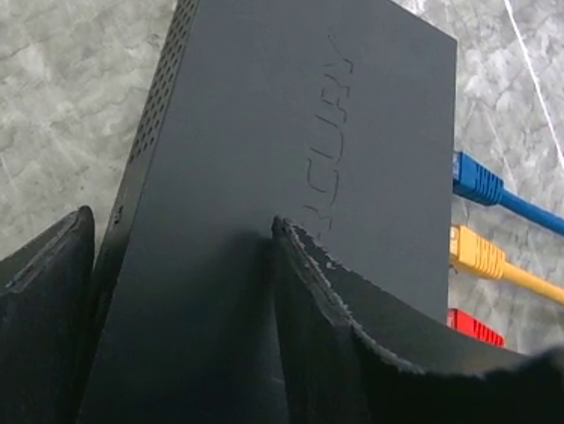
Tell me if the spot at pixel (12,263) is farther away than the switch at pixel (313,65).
no

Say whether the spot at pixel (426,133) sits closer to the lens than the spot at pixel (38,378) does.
no

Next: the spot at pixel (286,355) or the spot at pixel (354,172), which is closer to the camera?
spot at pixel (286,355)

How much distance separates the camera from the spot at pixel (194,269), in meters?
0.138

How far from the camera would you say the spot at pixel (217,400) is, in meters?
0.134

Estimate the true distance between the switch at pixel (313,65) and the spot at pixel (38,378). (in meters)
0.116

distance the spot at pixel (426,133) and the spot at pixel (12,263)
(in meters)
0.136

